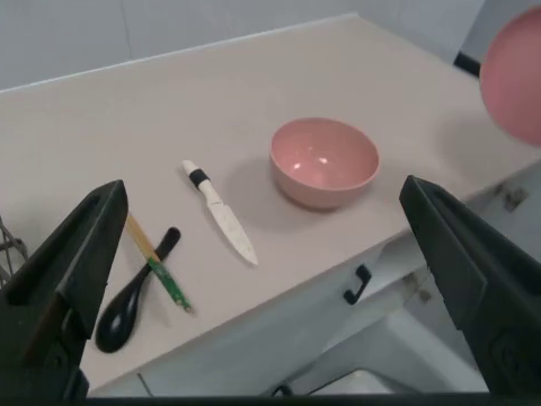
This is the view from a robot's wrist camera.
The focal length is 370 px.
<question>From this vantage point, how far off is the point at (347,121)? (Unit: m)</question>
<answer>0.684 metres</answer>
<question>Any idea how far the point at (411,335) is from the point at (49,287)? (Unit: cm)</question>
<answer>132.0 centimetres</answer>
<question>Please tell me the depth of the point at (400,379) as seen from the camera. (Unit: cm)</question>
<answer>114.5 centimetres</answer>
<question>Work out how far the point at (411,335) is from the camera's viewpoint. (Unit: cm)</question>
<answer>122.7 centimetres</answer>
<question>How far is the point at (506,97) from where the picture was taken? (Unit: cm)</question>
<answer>49.8 centimetres</answer>
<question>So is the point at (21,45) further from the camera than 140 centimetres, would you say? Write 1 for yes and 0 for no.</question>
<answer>0</answer>
